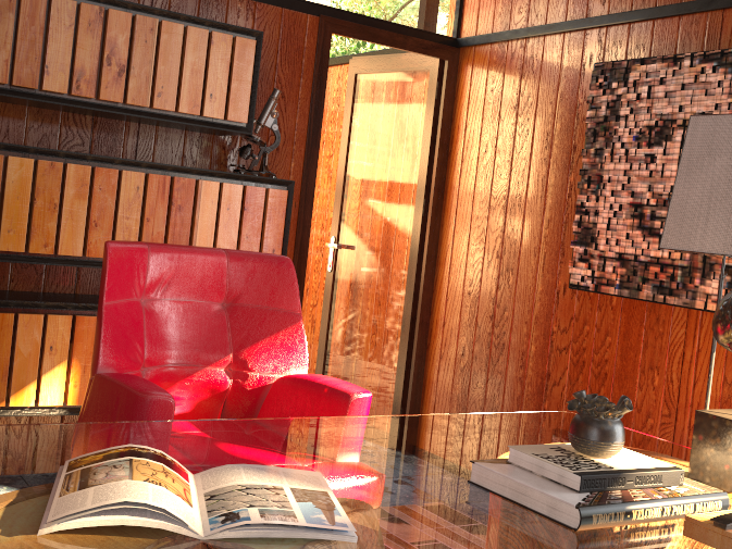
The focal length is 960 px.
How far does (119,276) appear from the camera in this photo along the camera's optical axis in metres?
2.54

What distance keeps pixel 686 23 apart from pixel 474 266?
1.42 metres

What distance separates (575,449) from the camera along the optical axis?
176 cm

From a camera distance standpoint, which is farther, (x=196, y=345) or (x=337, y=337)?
(x=337, y=337)

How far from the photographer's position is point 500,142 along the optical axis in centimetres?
416

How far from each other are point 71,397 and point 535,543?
231cm

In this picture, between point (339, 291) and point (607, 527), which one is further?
point (339, 291)

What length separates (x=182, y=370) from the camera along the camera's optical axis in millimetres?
2744

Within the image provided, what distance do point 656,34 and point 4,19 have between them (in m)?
2.24

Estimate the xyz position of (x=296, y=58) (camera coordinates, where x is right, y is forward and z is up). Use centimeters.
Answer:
(-29, 403, 91)

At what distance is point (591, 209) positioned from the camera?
3.59m

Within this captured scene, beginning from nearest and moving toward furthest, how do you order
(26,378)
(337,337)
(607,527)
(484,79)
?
(607,527) < (26,378) < (484,79) < (337,337)

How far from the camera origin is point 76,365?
3.37m

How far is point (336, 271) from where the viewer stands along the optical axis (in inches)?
196

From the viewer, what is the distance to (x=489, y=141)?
423 centimetres

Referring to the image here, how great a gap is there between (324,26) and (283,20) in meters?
0.19

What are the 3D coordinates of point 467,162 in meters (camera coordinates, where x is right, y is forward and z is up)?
(0.46, 4.36, 0.51)

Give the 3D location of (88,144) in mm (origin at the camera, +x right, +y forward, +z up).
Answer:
(-1031, 3620, 487)

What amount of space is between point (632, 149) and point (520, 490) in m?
2.08

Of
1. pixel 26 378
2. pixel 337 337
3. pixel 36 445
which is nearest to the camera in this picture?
pixel 36 445

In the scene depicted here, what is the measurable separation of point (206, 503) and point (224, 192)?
225 cm

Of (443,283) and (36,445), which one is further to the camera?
(443,283)

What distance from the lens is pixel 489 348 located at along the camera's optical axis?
414 centimetres
